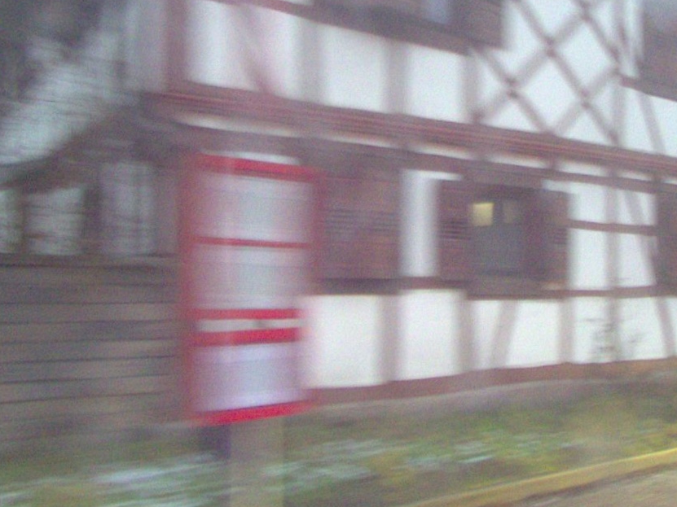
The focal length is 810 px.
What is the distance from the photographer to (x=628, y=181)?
9163 millimetres

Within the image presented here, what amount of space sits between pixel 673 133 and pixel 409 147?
3.81 m

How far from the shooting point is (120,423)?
6047 millimetres

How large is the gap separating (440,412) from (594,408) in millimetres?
1549

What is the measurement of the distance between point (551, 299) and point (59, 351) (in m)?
4.93

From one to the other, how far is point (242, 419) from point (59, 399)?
133 cm

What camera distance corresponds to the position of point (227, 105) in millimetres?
6456

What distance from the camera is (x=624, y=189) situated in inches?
359

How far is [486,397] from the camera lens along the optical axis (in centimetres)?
769

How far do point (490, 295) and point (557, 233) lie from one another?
1058 mm

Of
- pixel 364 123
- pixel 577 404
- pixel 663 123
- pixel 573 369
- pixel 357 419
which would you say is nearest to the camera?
pixel 357 419

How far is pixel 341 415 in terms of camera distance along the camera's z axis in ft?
22.2

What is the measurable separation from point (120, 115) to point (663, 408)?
589 centimetres

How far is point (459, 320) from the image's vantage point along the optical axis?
770cm

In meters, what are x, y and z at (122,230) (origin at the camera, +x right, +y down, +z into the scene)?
(-1.54, -0.15, 5.89)

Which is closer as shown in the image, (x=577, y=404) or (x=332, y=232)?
(x=332, y=232)

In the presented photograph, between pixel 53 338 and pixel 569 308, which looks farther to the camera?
pixel 569 308

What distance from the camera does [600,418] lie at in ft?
24.6

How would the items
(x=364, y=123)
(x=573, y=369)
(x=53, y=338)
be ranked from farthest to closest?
(x=573, y=369) > (x=364, y=123) > (x=53, y=338)

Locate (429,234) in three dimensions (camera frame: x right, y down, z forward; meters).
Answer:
(0.87, -0.17, 7.60)

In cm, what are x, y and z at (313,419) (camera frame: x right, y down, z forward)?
(-20, 130, 654)

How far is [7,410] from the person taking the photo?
5.68m

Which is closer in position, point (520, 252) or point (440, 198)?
point (440, 198)
